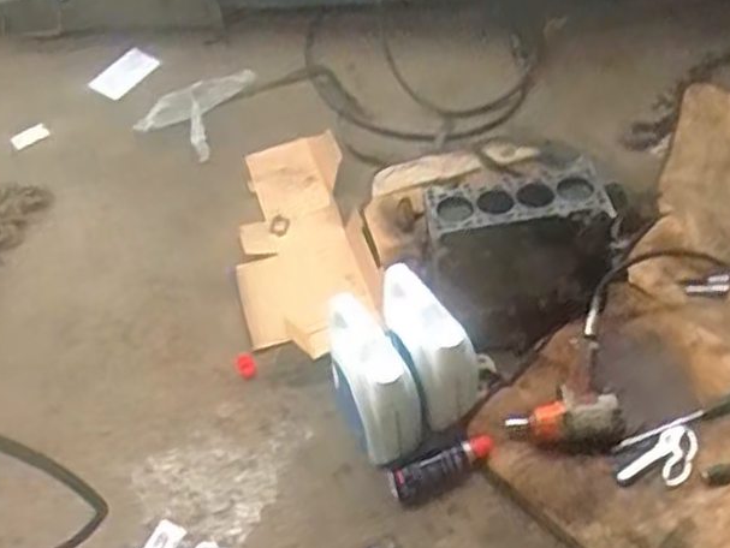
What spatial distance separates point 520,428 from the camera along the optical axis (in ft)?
4.938

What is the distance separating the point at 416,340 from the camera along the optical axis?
4.687 ft

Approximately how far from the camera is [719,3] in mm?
1886

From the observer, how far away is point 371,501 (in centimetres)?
148.5

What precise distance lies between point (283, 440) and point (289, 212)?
0.474 meters

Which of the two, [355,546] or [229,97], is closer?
[355,546]

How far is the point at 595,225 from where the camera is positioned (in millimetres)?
1511

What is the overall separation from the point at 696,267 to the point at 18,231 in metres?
1.495

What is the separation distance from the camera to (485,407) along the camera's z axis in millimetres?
1512

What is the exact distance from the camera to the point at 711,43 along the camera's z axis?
6.224 ft

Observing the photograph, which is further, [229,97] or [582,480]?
[229,97]

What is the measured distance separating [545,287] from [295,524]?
0.609 metres

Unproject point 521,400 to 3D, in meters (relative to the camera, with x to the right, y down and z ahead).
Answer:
(0.273, 0.222, 1.520)

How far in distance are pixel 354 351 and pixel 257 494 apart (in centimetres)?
35.1

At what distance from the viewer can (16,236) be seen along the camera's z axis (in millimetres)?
2048

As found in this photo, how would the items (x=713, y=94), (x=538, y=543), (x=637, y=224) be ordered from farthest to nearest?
(x=713, y=94), (x=637, y=224), (x=538, y=543)

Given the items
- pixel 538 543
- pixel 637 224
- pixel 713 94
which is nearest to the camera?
pixel 538 543

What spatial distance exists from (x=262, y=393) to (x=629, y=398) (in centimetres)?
66.5

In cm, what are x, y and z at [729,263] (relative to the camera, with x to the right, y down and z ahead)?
(70.2, -2.0, 167.8)

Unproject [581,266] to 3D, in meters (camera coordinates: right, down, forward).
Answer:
(0.384, -0.014, 1.546)

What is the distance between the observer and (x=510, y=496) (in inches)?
57.85

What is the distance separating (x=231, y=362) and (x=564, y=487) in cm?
65.2

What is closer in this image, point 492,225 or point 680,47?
point 492,225
